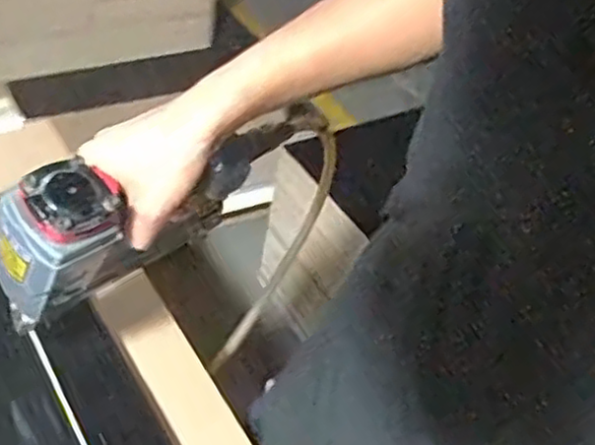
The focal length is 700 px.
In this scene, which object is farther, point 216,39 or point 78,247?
point 216,39

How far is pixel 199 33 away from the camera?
1640 millimetres

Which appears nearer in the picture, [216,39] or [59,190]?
[59,190]

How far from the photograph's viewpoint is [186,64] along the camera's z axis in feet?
5.511

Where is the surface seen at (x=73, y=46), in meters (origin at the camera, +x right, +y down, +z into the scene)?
(-0.490, -0.384, 1.476)

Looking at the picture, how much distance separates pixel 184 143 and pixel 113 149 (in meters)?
0.049

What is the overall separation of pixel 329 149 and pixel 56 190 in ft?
1.209

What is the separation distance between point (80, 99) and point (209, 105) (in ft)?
4.000

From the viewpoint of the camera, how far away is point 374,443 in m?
0.373

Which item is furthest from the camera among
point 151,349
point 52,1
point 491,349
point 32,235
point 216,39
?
point 216,39

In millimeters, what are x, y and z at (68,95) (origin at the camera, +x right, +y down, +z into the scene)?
(-522, -290, 1546)

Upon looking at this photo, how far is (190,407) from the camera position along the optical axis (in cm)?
61.4

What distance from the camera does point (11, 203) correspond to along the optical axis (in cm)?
42.0

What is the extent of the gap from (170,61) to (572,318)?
149.9 centimetres

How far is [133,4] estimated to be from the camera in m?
1.450

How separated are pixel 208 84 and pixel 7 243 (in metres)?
0.163

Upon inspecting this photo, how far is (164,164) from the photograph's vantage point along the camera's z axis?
456mm

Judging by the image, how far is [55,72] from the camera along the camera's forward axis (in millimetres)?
1504

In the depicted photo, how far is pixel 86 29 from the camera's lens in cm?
145.7

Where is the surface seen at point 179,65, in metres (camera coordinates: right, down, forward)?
(-0.288, -0.384, 1.674)

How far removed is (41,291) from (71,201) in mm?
64

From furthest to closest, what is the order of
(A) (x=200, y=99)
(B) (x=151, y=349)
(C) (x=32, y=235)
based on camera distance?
1. (B) (x=151, y=349)
2. (A) (x=200, y=99)
3. (C) (x=32, y=235)

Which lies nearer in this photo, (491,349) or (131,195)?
(491,349)
